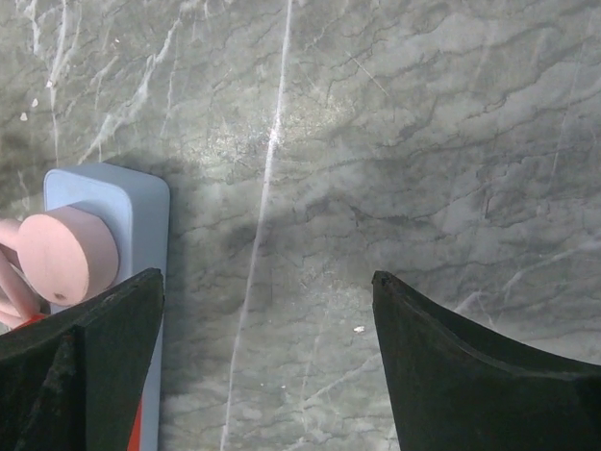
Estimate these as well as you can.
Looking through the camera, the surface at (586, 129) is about 124 mm away.
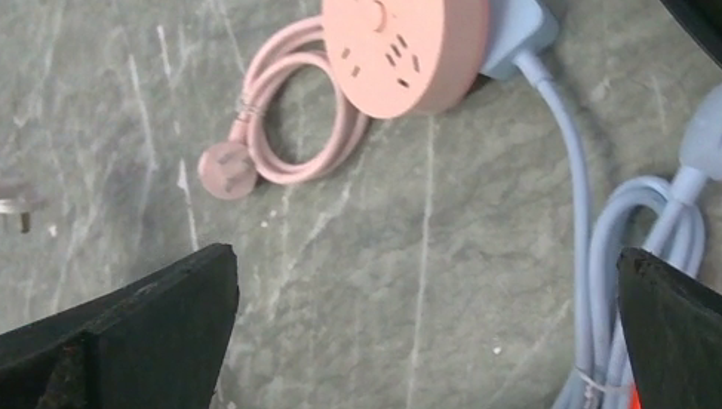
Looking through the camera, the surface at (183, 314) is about 127 mm away.
